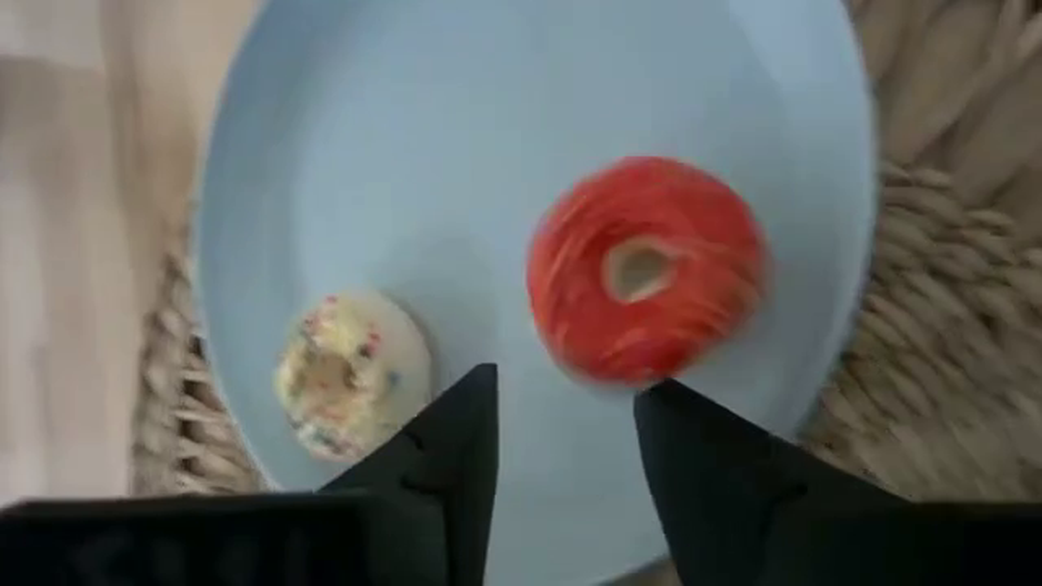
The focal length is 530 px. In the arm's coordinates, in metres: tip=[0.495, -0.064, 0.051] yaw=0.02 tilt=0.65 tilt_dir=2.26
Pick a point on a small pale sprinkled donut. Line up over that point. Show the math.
Small pale sprinkled donut: pixel (347, 373)
Spot straight below the gripper: (583, 388)
Error right in the image ≈ -0.069 m
Error up in the image ≈ 0.003 m
Image right, in the arm's axes = (cos(yaw), sin(yaw)) = (cos(0.02), sin(0.02)) = (1.000, 0.020)
Image up, in the arm's axes = (-sin(yaw), cos(yaw)) = (-0.020, 1.000)
Move = error right × image right + error up × image up = -0.069 × (1.000, 0.020) + 0.003 × (-0.020, 1.000) = (-0.069, 0.002) m
New position = tip + move = (0.495, -0.064) + (-0.069, 0.002) = (0.426, -0.062) m
Length of the move = √((-0.069)² + 0.002²) = 0.069 m
Lined up already (within 0.02 m)? 0.069 ≥ 0.02, so no
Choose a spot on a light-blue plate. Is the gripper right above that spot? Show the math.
Light-blue plate: pixel (487, 132)
Spot straight below the gripper: (583, 388)
Error right in the image ≈ -0.032 m
Error up in the image ≈ 0.071 m
Image right, in the arm's axes = (cos(yaw), sin(yaw)) = (cos(0.02), sin(0.02)) = (1.000, 0.020)
Image up, in the arm's axes = (-sin(yaw), cos(yaw)) = (-0.020, 1.000)
Move = error right × image right + error up × image up = -0.032 × (1.000, 0.020) + 0.071 × (-0.020, 1.000) = (-0.033, 0.070) m
New position = tip + move = (0.495, -0.064) + (-0.033, 0.070) = (0.462, 0.006) m
Length of the move = √((-0.033)² + 0.070²) = 0.077 m
Lined up (within 0.02 m)? 0.077 ≥ 0.02, so no
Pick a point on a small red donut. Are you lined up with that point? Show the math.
Small red donut: pixel (647, 267)
Spot straight below the gripper: (583, 388)
Error right in the image ≈ 0.015 m
Error up in the image ≈ 0.026 m
Image right, in the arm's axes = (cos(yaw), sin(yaw)) = (cos(0.02), sin(0.02)) = (1.000, 0.020)
Image up, in the arm's axes = (-sin(yaw), cos(yaw)) = (-0.020, 1.000)
Move = error right × image right + error up × image up = 0.015 × (1.000, 0.020) + 0.026 × (-0.020, 1.000) = (0.014, 0.026) m
New position = tip + move = (0.495, -0.064) + (0.014, 0.026) = (0.509, -0.038) m
Length of the move = √(0.014² + 0.026²) = 0.030 m
Lined up (within 0.02 m)? 0.030 ≥ 0.02, so no
